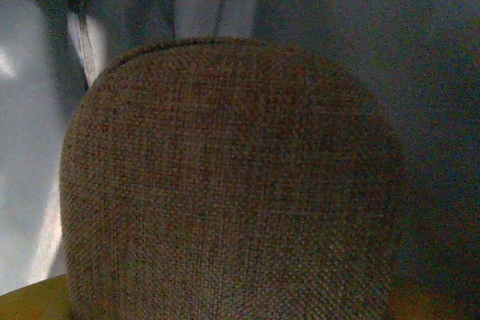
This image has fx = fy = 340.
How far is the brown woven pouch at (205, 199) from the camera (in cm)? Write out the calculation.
Real span: about 6.5 cm
Endpoints: (61, 199), (406, 199)
Span in pixels = 406 - 61 = 345 px
Depth = focal length * real span / span in pixels = 340 * 6.5 / 345 = 6.4 cm
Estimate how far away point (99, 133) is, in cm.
6.4
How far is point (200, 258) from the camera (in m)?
0.06
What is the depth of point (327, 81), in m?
0.06
